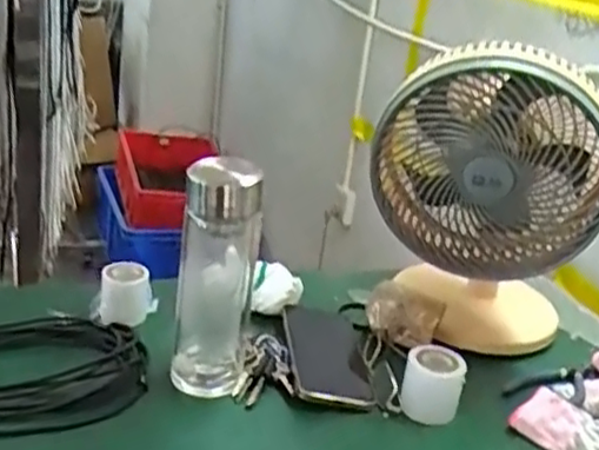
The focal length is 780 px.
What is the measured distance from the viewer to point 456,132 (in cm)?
75.8

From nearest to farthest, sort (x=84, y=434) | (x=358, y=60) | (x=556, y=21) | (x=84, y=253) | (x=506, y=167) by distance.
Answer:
(x=84, y=434) → (x=506, y=167) → (x=556, y=21) → (x=358, y=60) → (x=84, y=253)

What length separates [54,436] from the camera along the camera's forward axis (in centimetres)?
63.3

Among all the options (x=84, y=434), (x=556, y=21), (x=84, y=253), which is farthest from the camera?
(x=84, y=253)

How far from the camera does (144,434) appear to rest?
649mm

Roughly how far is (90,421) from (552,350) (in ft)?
1.643

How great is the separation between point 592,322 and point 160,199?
1797 mm

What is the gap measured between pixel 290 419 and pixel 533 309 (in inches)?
13.56

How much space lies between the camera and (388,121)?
2.482ft

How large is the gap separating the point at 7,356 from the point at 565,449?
1.666 feet

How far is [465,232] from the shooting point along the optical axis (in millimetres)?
832

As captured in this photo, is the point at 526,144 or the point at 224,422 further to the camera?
the point at 526,144

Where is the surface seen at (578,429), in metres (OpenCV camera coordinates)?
(0.242, 0.177, 0.677)

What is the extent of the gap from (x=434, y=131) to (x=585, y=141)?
0.138 metres

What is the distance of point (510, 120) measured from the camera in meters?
0.737

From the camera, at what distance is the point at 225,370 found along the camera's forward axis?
71.2 centimetres

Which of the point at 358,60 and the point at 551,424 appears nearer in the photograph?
the point at 551,424

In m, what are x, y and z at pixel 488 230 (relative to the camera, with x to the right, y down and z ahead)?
(0.199, 0.006, 0.822)

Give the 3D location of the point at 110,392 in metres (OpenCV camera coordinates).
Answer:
(-0.163, 0.145, 0.676)

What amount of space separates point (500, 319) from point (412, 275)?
0.373 feet

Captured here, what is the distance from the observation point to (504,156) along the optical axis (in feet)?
2.367

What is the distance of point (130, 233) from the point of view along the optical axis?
96.42 inches

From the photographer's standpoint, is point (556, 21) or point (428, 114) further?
point (556, 21)
